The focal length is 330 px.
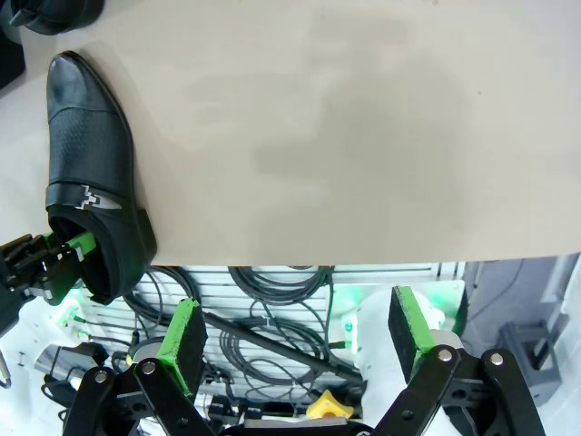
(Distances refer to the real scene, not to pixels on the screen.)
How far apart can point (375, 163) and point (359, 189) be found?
0.096ft

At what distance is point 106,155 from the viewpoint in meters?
0.28

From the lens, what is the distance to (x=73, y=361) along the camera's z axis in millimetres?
808

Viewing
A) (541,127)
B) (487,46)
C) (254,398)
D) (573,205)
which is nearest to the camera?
(487,46)

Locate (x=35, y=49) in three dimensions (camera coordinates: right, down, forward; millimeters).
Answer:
(-309, -214, 265)

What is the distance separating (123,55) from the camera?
267mm

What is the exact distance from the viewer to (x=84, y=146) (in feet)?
0.89

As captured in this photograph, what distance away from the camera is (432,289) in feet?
1.71

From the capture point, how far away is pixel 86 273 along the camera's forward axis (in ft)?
0.97

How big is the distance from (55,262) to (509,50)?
458 mm

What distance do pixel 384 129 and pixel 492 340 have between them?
1814 mm

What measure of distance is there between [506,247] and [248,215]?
0.29 metres

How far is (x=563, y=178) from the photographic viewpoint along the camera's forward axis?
260 mm

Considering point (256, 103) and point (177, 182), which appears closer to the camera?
point (256, 103)

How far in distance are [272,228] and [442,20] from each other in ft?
0.86

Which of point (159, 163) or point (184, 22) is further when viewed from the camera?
point (159, 163)

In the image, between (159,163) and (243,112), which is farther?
(159,163)

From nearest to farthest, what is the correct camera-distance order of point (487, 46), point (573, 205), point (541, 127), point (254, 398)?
point (487, 46) < point (541, 127) < point (573, 205) < point (254, 398)

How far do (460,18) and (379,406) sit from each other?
0.44m

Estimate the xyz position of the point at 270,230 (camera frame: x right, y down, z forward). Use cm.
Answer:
(-2.3, 0.4, 34.5)

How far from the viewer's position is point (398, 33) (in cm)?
22.9

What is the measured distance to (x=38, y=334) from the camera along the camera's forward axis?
0.58 m

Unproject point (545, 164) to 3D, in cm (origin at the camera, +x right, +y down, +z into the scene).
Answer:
(25.7, -6.3, 25.8)
